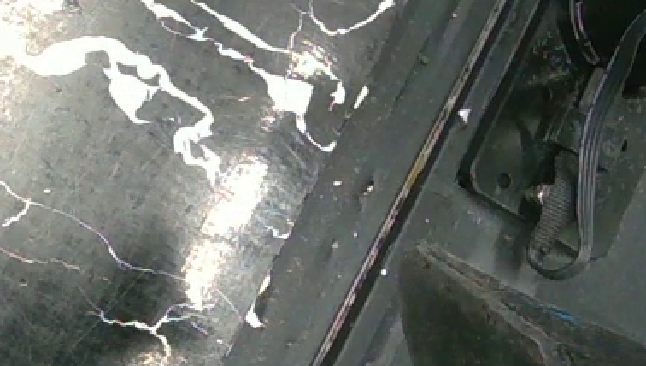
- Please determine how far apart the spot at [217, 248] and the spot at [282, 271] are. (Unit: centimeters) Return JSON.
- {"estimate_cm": 2.9}
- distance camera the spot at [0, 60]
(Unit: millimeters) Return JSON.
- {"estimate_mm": 249}
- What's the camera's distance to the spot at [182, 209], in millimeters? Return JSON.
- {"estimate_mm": 270}
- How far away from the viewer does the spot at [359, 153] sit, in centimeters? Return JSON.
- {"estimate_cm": 30.9}
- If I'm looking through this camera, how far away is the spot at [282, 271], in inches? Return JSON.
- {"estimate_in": 11.4}
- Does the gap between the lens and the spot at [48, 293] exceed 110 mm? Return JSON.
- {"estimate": true}
